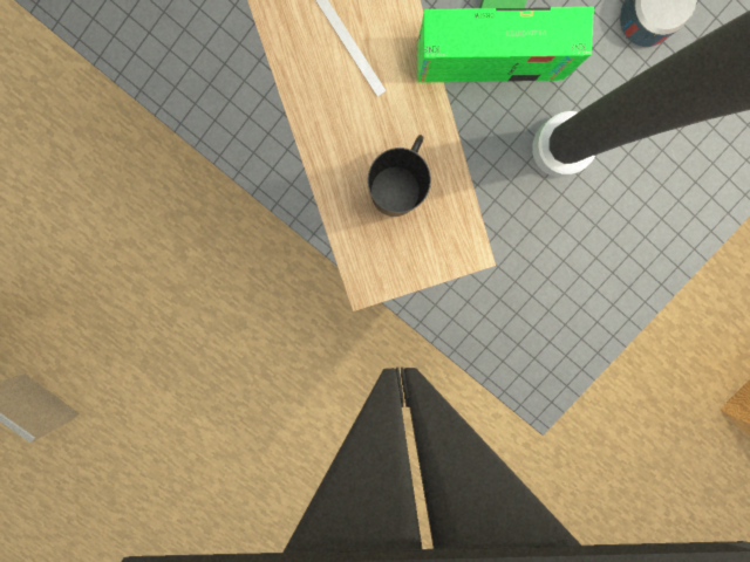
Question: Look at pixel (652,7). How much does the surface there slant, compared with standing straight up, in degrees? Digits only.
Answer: 90

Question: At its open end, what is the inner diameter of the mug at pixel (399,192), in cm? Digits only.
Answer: 8

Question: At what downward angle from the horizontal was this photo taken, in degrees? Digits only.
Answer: 84

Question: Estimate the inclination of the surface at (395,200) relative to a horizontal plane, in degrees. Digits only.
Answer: 0

